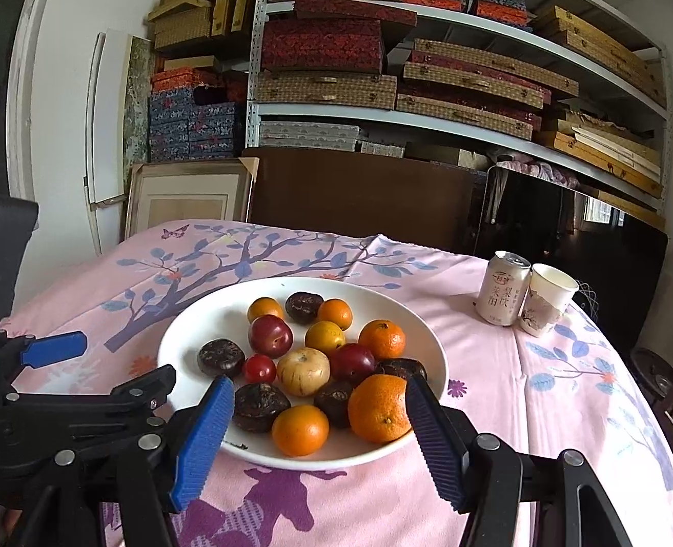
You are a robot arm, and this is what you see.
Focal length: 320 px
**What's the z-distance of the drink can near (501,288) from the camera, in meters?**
0.371 m, roughly.

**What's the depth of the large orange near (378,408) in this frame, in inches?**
Around 7.2 in.

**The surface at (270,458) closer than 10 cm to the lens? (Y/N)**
N

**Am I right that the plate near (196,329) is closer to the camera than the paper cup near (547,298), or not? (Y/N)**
Y

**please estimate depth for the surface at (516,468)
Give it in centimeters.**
Close to 5.9 cm.

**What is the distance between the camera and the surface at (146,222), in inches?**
Around 48.6 in.

